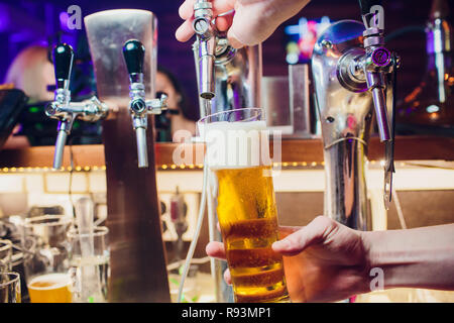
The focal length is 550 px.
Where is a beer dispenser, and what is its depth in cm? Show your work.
Pixel: (122, 144)
Edges: (106, 11), (140, 300)
Apparent span = √((140 − 106)² + (300 − 11)²) = 291 px
Physical span ≈ 51.0 cm
Depth = focal length × physical span / apparent span = 550 × 51.0 / 291 = 96.4 cm
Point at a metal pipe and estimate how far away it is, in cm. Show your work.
Pixel: (60, 148)
Edges: (55, 169), (61, 121)
Apparent span = √((61 − 55)² + (169 − 121)²) = 48 px
Physical span ≈ 7.2 cm
Depth = focal length × physical span / apparent span = 550 × 7.2 / 48 = 82.5 cm
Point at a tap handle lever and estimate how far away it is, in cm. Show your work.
Pixel: (63, 65)
Edges: (62, 88), (64, 43)
Apparent span = √((64 − 62)² + (88 − 43)²) = 45 px
Physical span ≈ 6.7 cm
Depth = focal length × physical span / apparent span = 550 × 6.7 / 45 = 81.9 cm
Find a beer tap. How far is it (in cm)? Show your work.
Pixel: (139, 97)
Edges: (133, 39), (146, 167)
Apparent span = √((146 − 133)² + (167 − 39)²) = 129 px
Physical span ≈ 19.3 cm
Depth = focal length × physical span / apparent span = 550 × 19.3 / 129 = 82.3 cm
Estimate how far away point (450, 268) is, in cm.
83.0
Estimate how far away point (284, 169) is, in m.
1.062
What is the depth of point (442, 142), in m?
1.006
